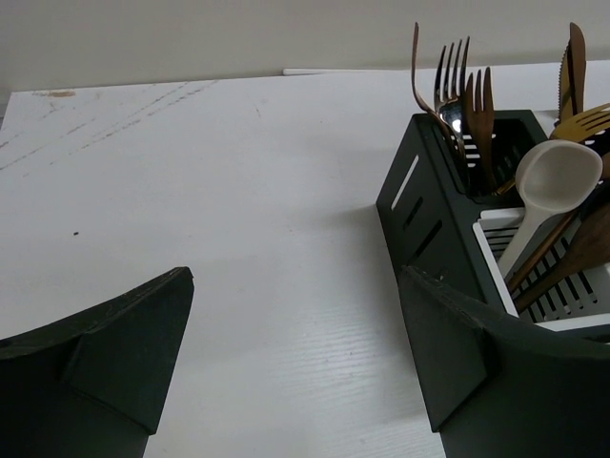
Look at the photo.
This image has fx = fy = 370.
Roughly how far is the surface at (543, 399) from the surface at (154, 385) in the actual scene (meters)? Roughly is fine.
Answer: Approximately 0.10 m.
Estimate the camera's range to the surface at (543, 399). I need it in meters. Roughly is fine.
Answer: Approximately 0.06 m.
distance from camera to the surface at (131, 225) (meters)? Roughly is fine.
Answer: Approximately 0.37 m.
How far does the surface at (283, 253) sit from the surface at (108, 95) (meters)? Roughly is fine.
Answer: Approximately 0.31 m.
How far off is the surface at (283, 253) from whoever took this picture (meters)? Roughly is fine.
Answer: Approximately 0.37 m.
